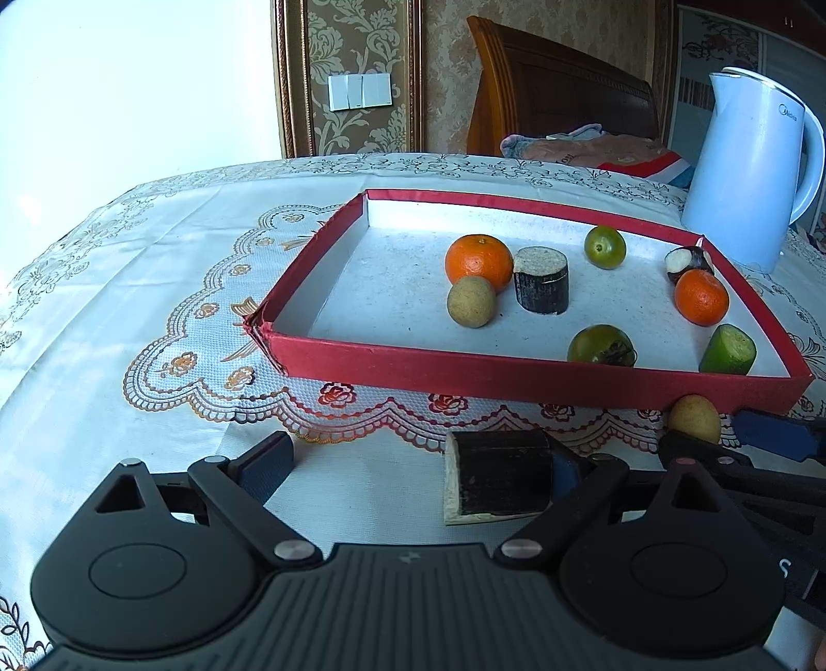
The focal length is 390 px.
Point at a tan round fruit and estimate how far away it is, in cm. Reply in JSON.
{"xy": [471, 299], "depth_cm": 20.3}
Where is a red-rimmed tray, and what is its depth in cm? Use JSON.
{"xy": [356, 310], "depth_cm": 23.1}
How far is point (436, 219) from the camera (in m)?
0.312
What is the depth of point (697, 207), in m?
0.352
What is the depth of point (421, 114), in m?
0.944
